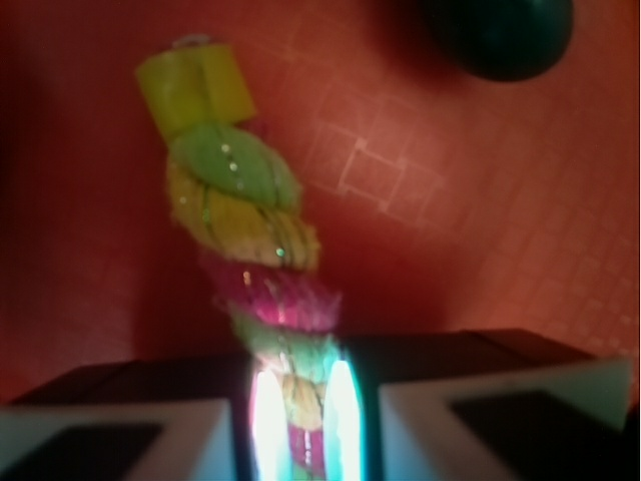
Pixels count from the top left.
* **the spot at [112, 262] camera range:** 6.9 cm
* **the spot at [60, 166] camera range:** 6.3 cm
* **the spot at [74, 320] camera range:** 7.1 cm
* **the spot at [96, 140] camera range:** 6.3 cm
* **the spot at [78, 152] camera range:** 6.3 cm
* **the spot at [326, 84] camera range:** 6.5 cm
